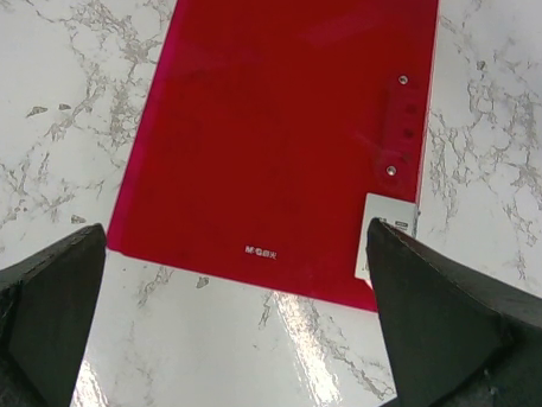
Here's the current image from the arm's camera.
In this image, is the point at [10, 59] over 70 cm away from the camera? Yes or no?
No
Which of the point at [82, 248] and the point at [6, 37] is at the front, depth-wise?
point at [82, 248]
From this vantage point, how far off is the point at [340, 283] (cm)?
37.6
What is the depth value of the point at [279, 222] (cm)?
37.4
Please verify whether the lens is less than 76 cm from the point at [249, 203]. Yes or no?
Yes
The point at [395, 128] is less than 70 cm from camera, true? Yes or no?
Yes
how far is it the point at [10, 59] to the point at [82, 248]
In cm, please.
29.5
